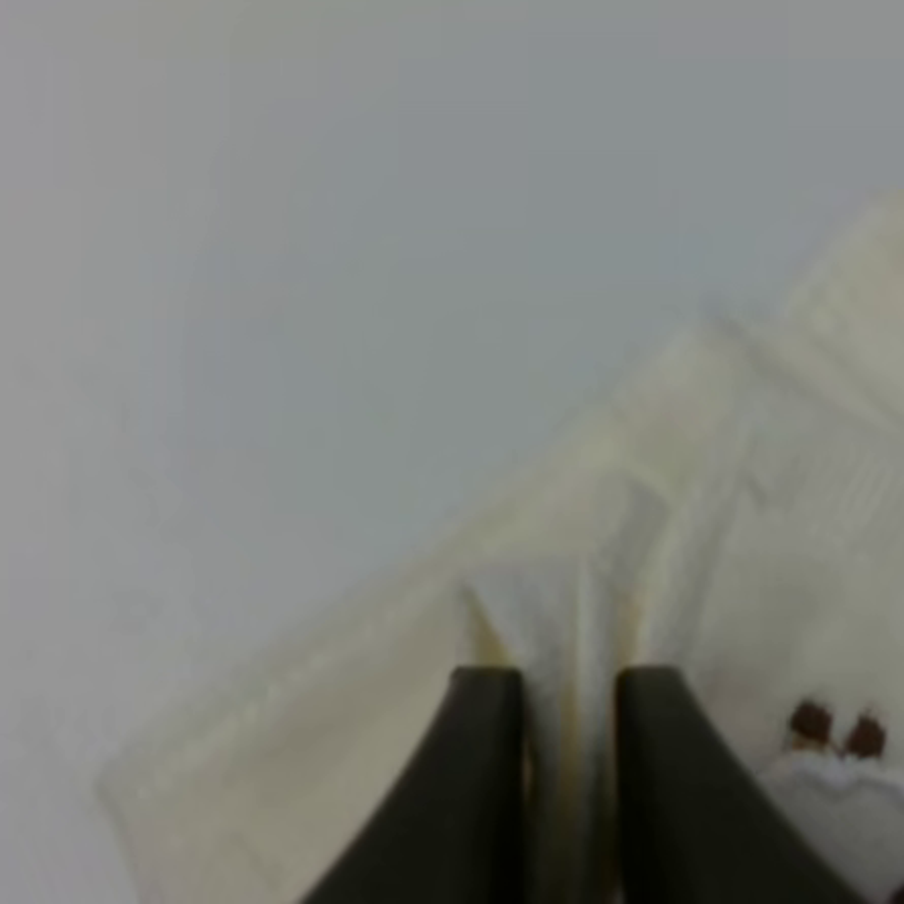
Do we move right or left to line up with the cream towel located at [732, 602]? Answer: right
